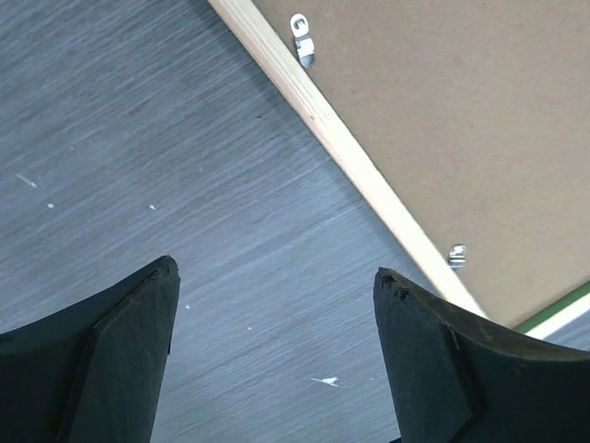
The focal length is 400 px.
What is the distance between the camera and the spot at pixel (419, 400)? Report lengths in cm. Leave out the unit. 10.0
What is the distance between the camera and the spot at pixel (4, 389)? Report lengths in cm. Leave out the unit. 5.5
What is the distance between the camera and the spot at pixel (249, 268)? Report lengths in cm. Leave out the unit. 25.6
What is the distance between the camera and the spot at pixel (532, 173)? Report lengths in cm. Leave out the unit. 24.7
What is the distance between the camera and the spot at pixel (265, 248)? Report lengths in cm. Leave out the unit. 25.2
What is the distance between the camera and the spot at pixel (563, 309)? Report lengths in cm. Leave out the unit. 29.8
